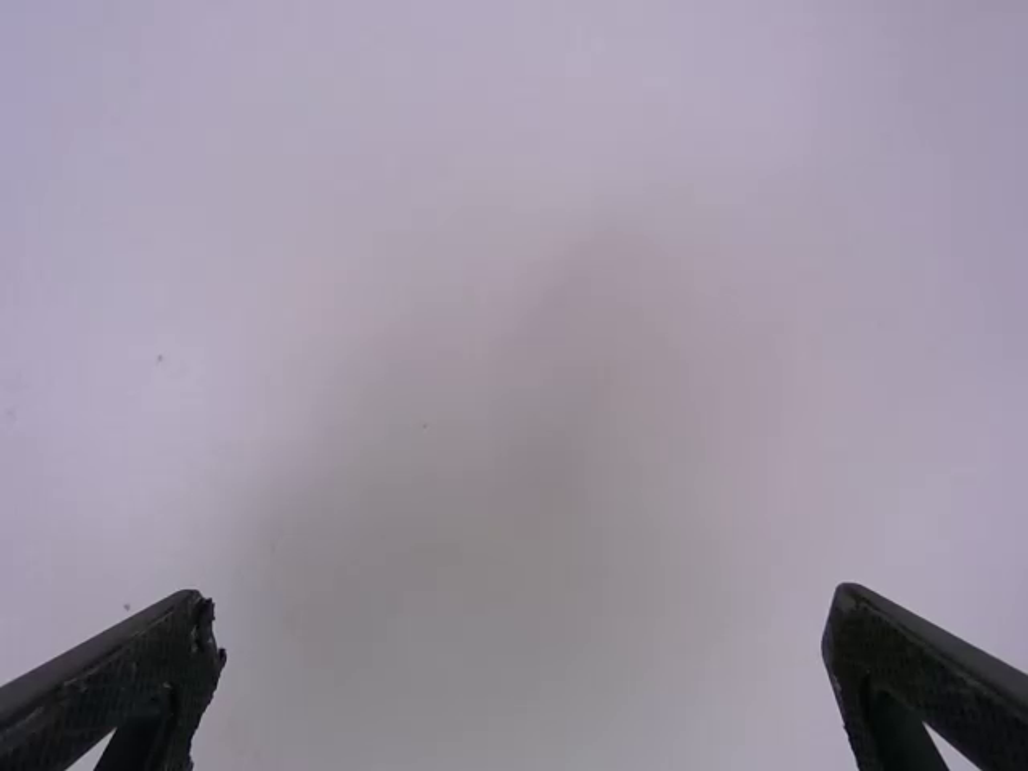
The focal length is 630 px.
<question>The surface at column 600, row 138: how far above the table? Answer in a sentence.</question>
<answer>Its height is 0 millimetres.</answer>
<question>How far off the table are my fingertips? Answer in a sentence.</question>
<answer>I'd estimate 81 millimetres.</answer>
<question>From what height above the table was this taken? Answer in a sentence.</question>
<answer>It's 174 millimetres up.</answer>
